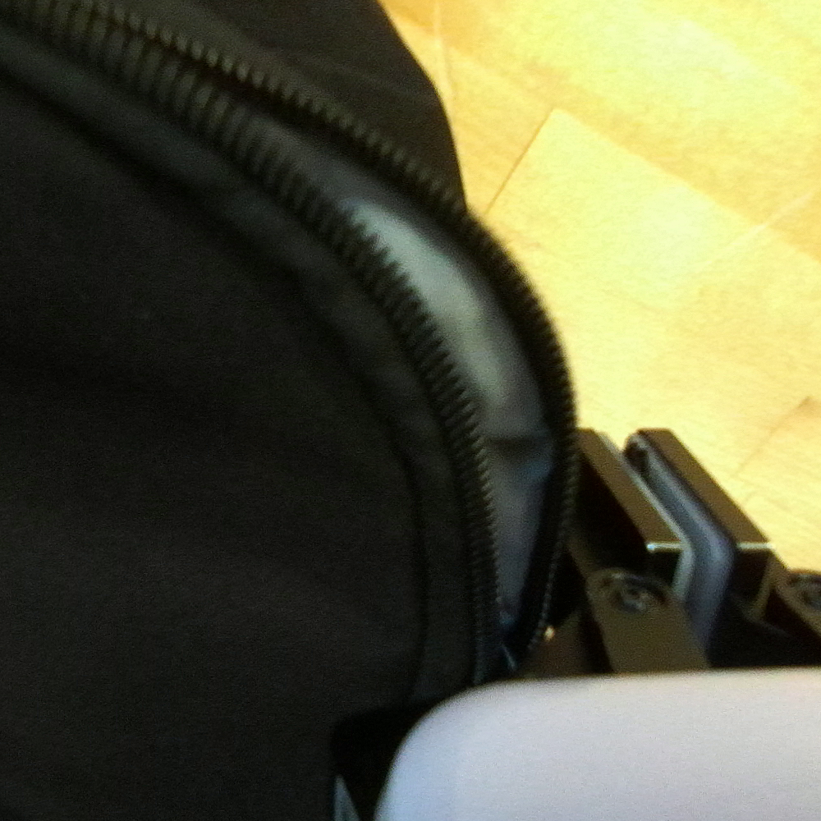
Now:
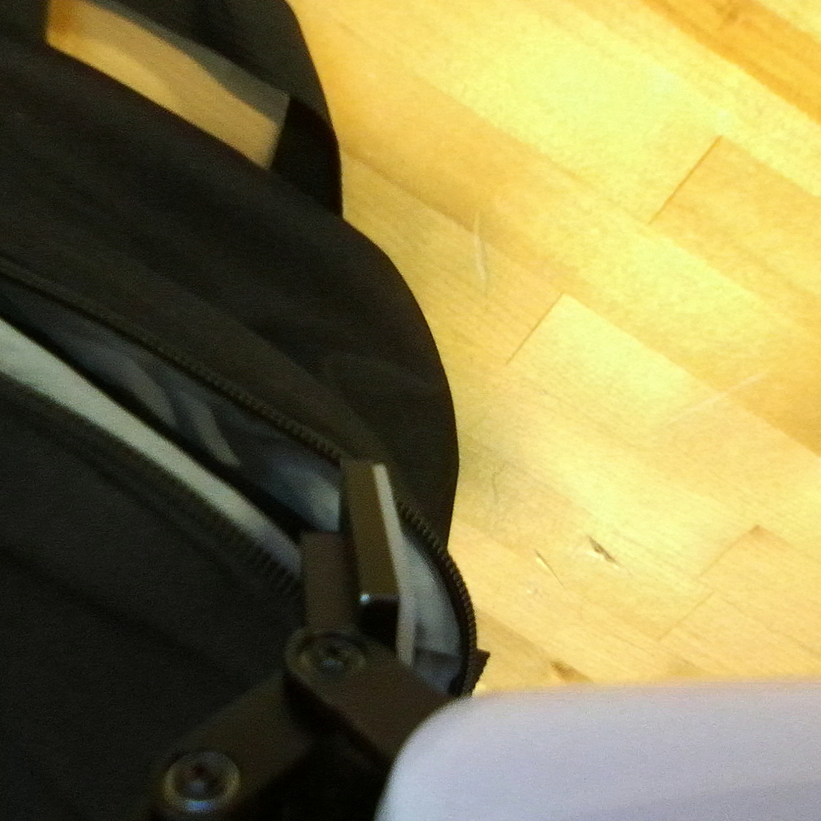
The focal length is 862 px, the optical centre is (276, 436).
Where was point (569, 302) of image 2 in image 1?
[562, 119]
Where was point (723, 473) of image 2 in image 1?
[763, 333]
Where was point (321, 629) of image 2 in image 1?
on the gripper
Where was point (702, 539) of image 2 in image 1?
[739, 423]
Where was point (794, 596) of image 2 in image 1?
out of view
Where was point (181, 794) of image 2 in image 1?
on the gripper
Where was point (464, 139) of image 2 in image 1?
out of view
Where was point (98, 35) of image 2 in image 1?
out of view
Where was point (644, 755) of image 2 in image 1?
on the gripper
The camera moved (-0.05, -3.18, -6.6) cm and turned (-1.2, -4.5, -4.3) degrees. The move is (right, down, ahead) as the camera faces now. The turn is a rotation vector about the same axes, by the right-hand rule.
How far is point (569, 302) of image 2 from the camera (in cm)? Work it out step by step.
Match in image 1: (562, 119)
Lens distortion: small
Without the rotation = (562, 119) rotated by (1.2, 4.5, 4.3) degrees = (667, 114)
Parallax in y = 114 - 302 = -188 px
Pixels from centre = 114 - 436 = -322 px
Depth = (focal length * move down - pixels from centre * move ahead) / parallax = (862 * (-3.18) - (-322) * (-6.6)) / (-188) = (-2741.16 - 2125.2) / (-188) = -4866.36 / (-188) = 25.9 cm
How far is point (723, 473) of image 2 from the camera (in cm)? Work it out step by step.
Match in image 1: (763, 333)
Lens distortion: small
Without the rotation = (763, 333) rotated by (1.2, 4.5, 4.3) degrees = (865, 350)
Parallax in x = 865 - 723 = 142 px
Pixels from centre = 865 - 276 = 589 px
Depth = (focal length * move right - pixels from centre * move ahead) / parallax = (862 * (-0.05) - 589 * (-6.6)) / 142 = (-43.1 - (-3887.4)) / 142 = 3844.3 / 142 = 27.1 cm
